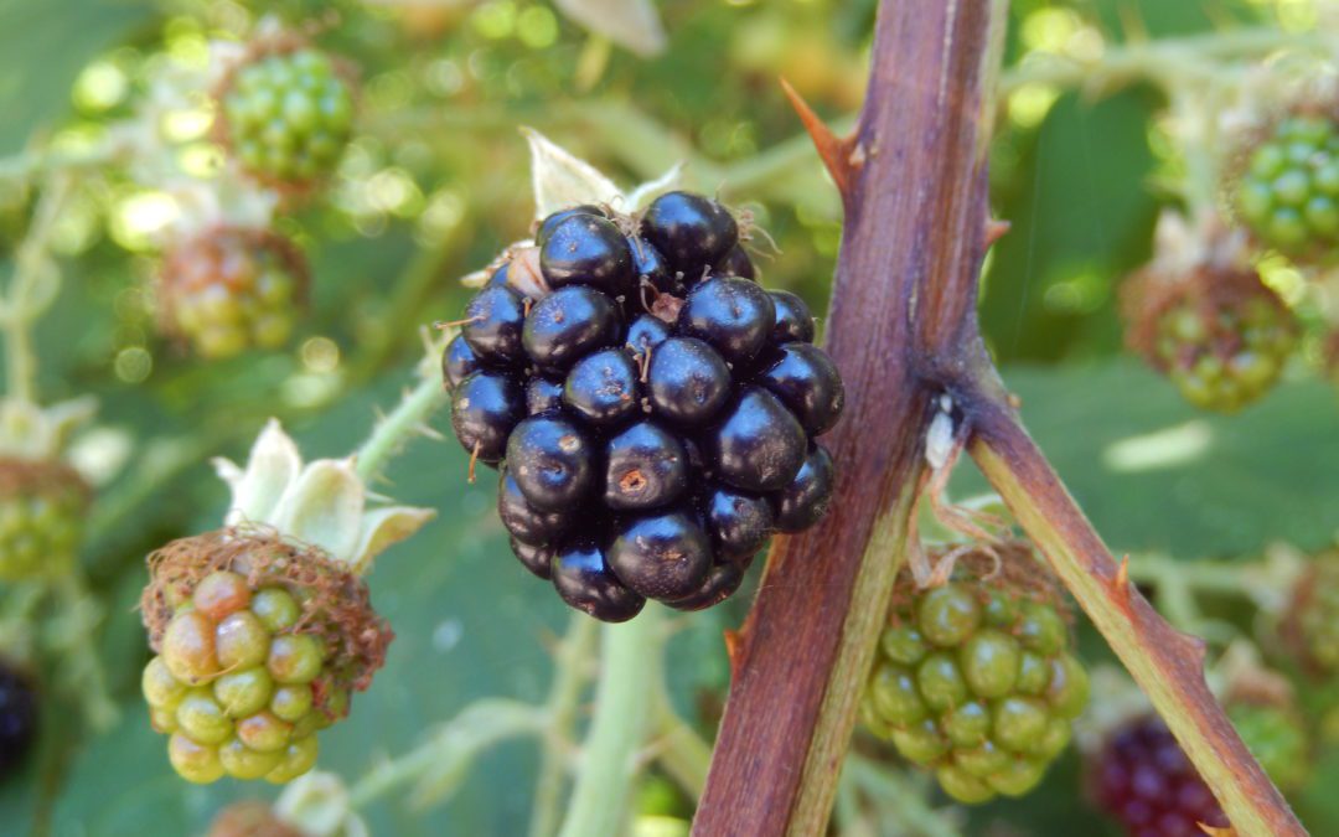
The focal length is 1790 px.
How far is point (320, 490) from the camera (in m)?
0.106
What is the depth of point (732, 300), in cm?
8.6
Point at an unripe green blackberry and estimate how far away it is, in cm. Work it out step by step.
Location: (976, 687)
Edge pixels: (897, 599), (1047, 765)
Apparent size = sqrt((1047 - 897)**2 + (765 - 599)**2) = 224 px
True size ~ 1.3 cm
Distance = focal length * true size / apparent size = 1790 * 1.3 / 224 = 10.4 cm
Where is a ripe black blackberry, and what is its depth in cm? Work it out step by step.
Location: (642, 404)
Edge pixels: (583, 207), (703, 605)
Apparent size = sqrt((703 - 583)**2 + (605 - 207)**2) = 416 px
True size ~ 2.0 cm
Distance = focal length * true size / apparent size = 1790 * 2.0 / 416 = 8.6 cm
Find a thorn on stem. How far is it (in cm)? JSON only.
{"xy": [827, 143], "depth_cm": 9.3}
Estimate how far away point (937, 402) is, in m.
0.089
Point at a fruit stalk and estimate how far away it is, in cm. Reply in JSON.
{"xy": [401, 424], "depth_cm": 10.5}
